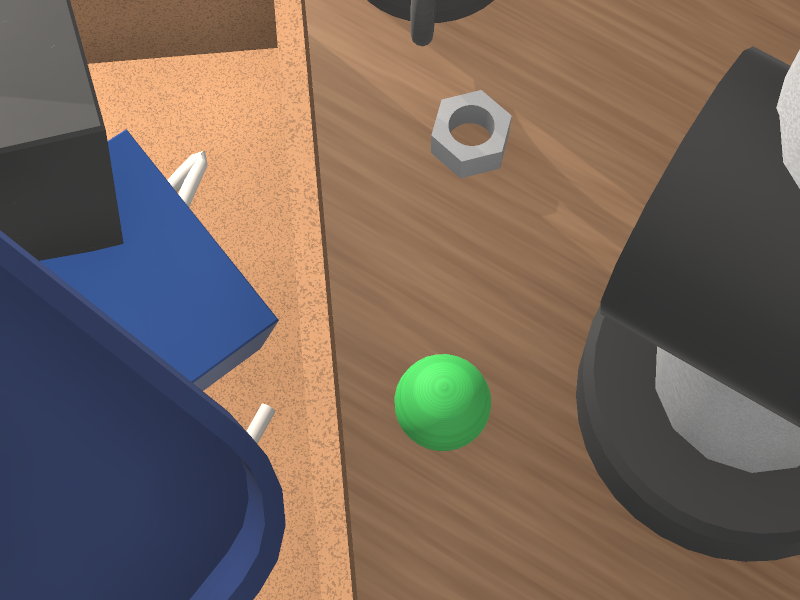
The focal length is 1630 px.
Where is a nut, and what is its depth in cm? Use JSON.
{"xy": [473, 113], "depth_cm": 73.1}
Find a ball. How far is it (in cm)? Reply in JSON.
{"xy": [442, 402], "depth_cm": 64.9}
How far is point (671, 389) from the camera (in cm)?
63.3
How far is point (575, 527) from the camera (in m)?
0.67
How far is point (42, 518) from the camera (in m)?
0.56
